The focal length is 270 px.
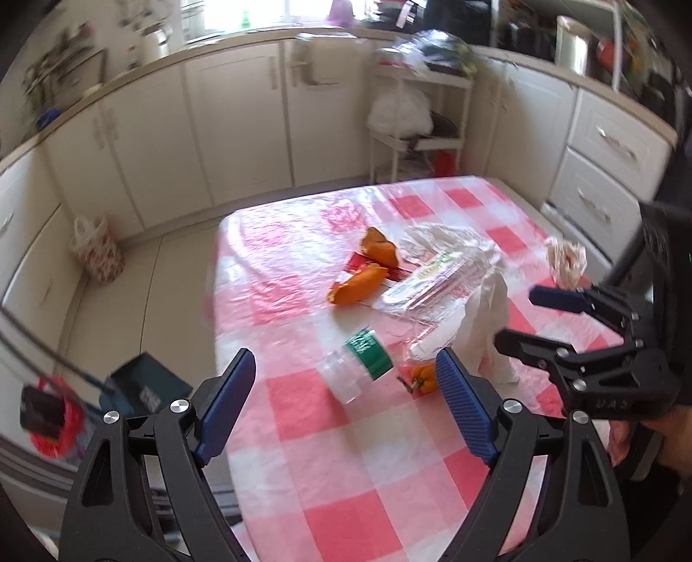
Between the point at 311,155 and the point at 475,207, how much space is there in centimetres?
83.7

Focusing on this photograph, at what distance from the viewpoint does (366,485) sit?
14.8 cm

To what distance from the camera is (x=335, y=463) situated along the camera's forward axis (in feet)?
0.527

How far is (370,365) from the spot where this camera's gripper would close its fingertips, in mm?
56

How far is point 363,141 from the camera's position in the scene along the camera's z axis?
1.033 meters

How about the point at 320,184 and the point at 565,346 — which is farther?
the point at 320,184

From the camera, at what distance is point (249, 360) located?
10.4 cm

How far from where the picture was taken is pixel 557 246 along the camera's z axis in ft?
0.890

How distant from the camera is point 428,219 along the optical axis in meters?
0.364

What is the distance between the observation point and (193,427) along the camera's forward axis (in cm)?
6.2

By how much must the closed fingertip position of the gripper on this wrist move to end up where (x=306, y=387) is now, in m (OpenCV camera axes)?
(-0.030, 0.052, 0.074)

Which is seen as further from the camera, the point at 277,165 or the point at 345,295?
the point at 277,165

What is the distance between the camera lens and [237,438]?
0.554ft

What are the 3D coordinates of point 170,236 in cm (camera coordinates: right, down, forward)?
(-80.7, -20.8, 103.8)

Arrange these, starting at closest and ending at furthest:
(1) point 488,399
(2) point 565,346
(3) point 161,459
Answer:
(3) point 161,459 → (1) point 488,399 → (2) point 565,346

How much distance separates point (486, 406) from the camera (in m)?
0.067

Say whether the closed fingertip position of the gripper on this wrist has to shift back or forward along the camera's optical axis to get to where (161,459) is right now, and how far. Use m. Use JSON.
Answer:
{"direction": "back", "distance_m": 0.087}

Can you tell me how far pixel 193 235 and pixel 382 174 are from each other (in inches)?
34.84

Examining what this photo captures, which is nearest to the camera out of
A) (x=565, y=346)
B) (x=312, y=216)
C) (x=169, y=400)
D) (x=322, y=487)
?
(x=565, y=346)

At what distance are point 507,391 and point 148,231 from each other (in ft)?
4.445

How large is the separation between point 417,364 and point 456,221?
24.9 cm

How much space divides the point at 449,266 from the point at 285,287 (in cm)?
18.3

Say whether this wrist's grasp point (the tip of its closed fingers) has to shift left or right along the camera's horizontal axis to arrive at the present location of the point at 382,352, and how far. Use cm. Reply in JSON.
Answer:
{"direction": "right", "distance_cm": 2.7}

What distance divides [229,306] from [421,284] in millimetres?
205

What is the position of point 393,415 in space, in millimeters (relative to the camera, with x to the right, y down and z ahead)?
(39, 106, 188)

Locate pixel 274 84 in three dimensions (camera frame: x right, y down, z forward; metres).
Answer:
(-0.255, -0.727, 0.763)
